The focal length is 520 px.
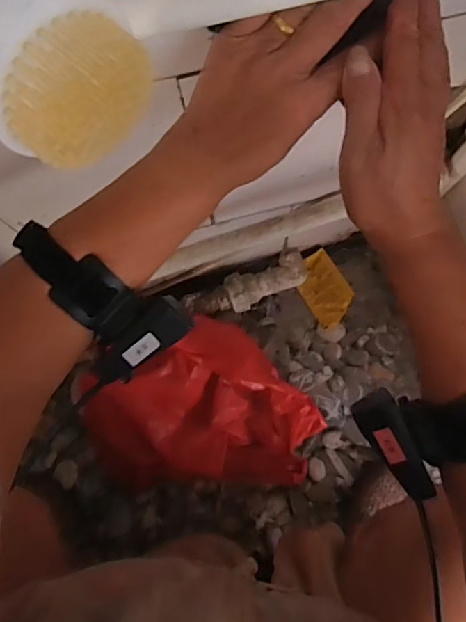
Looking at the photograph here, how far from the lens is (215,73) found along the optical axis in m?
0.31

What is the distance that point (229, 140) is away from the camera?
0.32 m

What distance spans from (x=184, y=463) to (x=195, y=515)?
0.10m

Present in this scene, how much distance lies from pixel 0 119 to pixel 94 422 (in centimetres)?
70.5

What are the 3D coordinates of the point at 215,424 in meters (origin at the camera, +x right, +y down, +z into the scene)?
(-0.026, 0.174, 0.823)

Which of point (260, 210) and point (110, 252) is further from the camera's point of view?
point (260, 210)

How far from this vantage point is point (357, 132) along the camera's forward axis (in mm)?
292

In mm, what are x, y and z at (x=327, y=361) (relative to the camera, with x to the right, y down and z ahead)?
(161, 84, 876)

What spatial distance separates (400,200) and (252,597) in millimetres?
251

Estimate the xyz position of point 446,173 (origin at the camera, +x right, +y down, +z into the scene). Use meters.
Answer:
(0.241, -0.156, 0.563)

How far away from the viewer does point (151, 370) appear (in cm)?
80.0

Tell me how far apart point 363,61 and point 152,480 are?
71.7 centimetres

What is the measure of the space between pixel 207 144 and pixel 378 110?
10.7 centimetres

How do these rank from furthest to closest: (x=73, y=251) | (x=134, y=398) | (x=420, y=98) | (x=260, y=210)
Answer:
(x=134, y=398)
(x=260, y=210)
(x=73, y=251)
(x=420, y=98)

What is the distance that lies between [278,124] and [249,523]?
2.224 ft

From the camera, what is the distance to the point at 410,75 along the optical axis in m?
0.28

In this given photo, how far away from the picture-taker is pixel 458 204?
0.61m

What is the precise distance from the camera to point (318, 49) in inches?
11.27

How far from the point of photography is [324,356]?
87.7 cm

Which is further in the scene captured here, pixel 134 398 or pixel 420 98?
pixel 134 398

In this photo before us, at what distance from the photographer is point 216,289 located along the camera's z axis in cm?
86.6

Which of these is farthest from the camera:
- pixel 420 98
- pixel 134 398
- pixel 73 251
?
pixel 134 398
